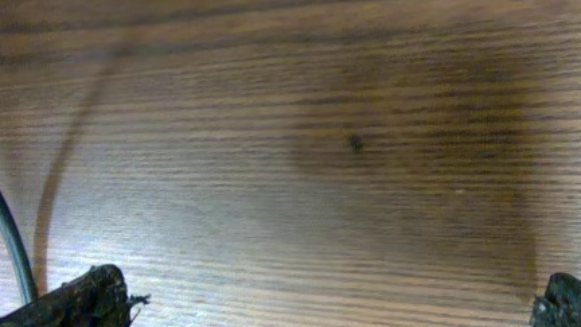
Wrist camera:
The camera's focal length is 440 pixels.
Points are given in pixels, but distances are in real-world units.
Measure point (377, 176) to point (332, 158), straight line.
1.3 cm
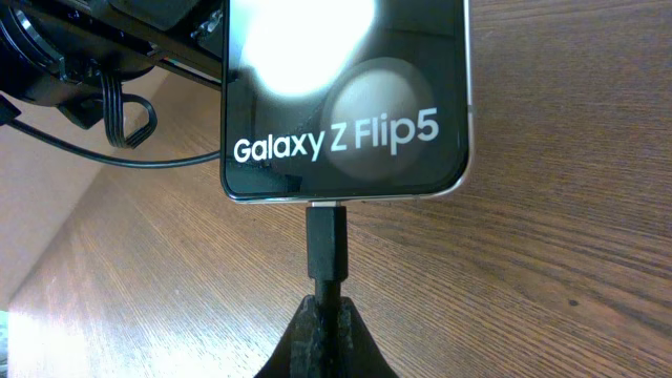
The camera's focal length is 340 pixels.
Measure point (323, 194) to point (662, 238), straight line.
15.3 cm
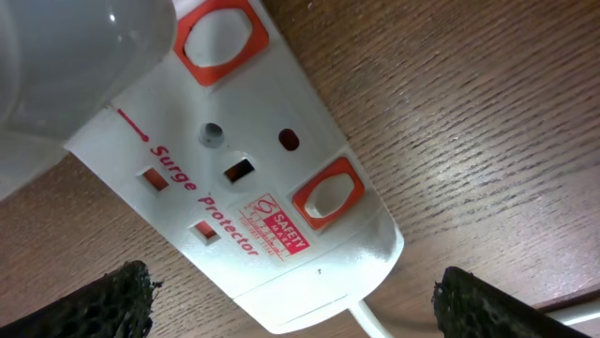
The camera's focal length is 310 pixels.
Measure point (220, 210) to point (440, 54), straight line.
8.8 cm
